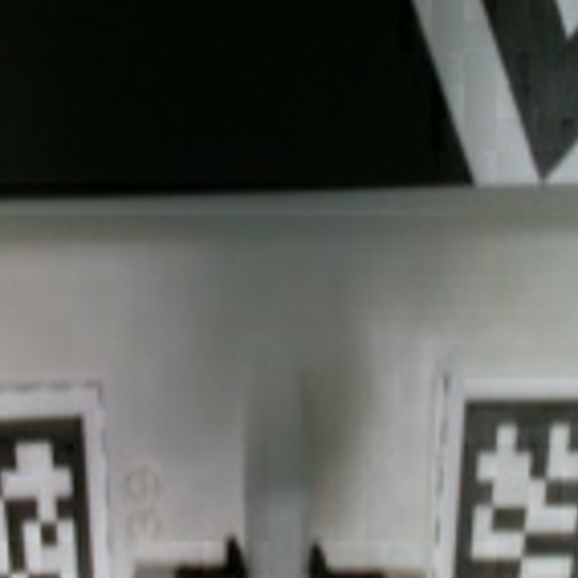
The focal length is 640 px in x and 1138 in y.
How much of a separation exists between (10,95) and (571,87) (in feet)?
0.394

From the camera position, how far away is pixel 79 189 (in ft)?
0.460

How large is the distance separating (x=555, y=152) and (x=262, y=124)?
0.064 meters

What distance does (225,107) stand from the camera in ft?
0.453

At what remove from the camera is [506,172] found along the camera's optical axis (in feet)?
0.473

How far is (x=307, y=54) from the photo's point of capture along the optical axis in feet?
0.449

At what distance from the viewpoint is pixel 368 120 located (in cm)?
14.0

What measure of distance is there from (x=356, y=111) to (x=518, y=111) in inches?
1.36

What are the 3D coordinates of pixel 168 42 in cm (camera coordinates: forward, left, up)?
(13.5, 2.5, 2.9)

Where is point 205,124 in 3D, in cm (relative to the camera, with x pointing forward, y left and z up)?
(13.8, 1.8, 2.0)

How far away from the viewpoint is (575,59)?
0.140 meters

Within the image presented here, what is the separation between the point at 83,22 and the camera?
0.133 m

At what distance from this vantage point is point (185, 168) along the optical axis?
0.140m

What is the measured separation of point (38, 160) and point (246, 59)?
0.047 m

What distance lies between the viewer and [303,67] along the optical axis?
137 millimetres

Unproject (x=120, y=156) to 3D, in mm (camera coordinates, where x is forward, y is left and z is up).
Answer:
(139, 37, 16)
